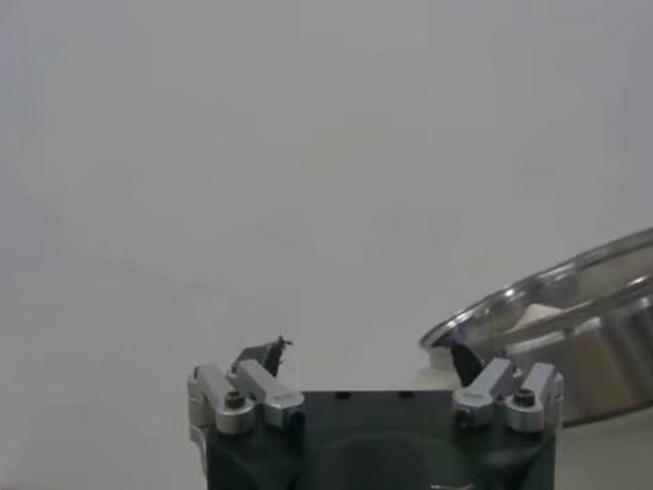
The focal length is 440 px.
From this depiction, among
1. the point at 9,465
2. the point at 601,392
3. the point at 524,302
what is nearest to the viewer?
the point at 601,392

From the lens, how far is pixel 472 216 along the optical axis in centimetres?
70.0

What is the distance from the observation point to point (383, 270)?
2.258 feet

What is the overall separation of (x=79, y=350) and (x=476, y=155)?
2.274 feet

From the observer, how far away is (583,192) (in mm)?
711

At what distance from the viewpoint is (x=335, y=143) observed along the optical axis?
70.7cm

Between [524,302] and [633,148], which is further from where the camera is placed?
[633,148]

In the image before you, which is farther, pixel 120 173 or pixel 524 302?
pixel 120 173

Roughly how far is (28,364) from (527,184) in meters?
0.825

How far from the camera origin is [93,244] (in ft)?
2.233

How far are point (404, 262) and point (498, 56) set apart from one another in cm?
39.0

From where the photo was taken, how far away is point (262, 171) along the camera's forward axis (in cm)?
69.9

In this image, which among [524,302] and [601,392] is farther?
[524,302]

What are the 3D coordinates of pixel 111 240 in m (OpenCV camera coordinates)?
(-0.330, -0.007, 0.682)

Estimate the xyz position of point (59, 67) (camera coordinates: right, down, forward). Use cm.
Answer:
(-41.6, -27.6, 69.3)

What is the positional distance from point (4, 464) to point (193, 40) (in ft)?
2.291

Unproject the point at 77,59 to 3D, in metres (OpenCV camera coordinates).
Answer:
(-0.389, -0.290, 0.696)

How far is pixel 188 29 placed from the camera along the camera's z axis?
2.325ft

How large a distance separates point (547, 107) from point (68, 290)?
825 mm

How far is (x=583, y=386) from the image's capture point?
0.274 m

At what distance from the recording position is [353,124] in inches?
27.99

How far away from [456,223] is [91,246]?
0.572 metres

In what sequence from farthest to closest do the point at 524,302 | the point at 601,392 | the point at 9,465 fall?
the point at 9,465 > the point at 524,302 > the point at 601,392
